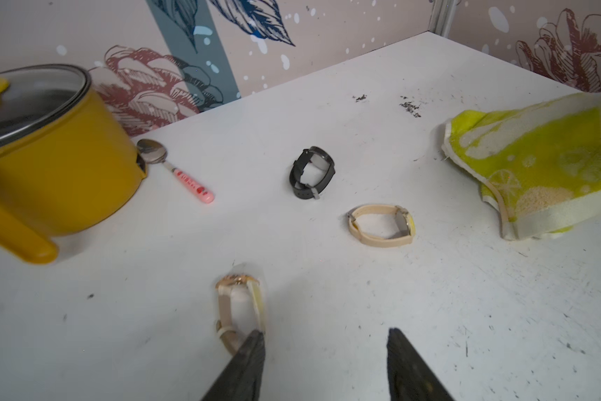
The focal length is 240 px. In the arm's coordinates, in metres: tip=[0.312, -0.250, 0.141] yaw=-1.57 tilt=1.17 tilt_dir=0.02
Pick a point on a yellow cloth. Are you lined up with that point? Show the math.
Yellow cloth: pixel (545, 153)
Spot straight below the gripper: (328, 379)
Error right in the picture ≈ 0.212 m
Error up in the picture ≈ 0.159 m
Picture right, in the arm's axes = (cos(yaw), sin(yaw)) = (cos(-1.57), sin(-1.57)) = (0.001, -1.000)
Picture up, in the arm's axes = (-sin(yaw), cos(yaw)) = (1.000, 0.001)
Move = error right × picture right + error up × picture up = 0.212 × (0.001, -1.000) + 0.159 × (1.000, 0.001) = (0.159, -0.212) m
Goal = tip + move = (0.312, -0.250) + (0.159, -0.212) = (0.471, -0.462) m
Length of the move = √(0.159² + (-0.212)²) = 0.265 m
Lined up (within 0.02 m)? 0.265 ≥ 0.02, so no
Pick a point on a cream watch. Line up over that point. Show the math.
Cream watch: pixel (372, 209)
Spot straight below the gripper: (328, 379)
Error right in the picture ≈ 0.055 m
Error up in the picture ≈ 0.155 m
Picture right, in the arm's axes = (cos(yaw), sin(yaw)) = (cos(-1.57), sin(-1.57)) = (0.001, -1.000)
Picture up, in the arm's axes = (-sin(yaw), cos(yaw)) = (1.000, 0.001)
Move = error right × picture right + error up × picture up = 0.055 × (0.001, -1.000) + 0.155 × (1.000, 0.001) = (0.155, -0.055) m
Goal = tip + move = (0.312, -0.250) + (0.155, -0.055) = (0.467, -0.305) m
Length of the move = √(0.155² + (-0.055)²) = 0.164 m
Lined up to begin with (within 0.02 m)? 0.164 ≥ 0.02, so no
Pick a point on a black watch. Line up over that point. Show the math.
Black watch: pixel (309, 193)
Spot straight below the gripper: (328, 379)
Error right in the picture ≈ -0.021 m
Error up in the picture ≈ 0.179 m
Picture right, in the arm's axes = (cos(yaw), sin(yaw)) = (cos(-1.57), sin(-1.57)) = (0.001, -1.000)
Picture up, in the arm's axes = (-sin(yaw), cos(yaw)) = (1.000, 0.001)
Move = error right × picture right + error up × picture up = -0.021 × (0.001, -1.000) + 0.179 × (1.000, 0.001) = (0.179, 0.021) m
Goal = tip + move = (0.312, -0.250) + (0.179, 0.021) = (0.491, -0.229) m
Length of the move = √(0.179² + 0.021²) = 0.180 m
Lined up to begin with (within 0.02 m)? 0.180 ≥ 0.02, so no
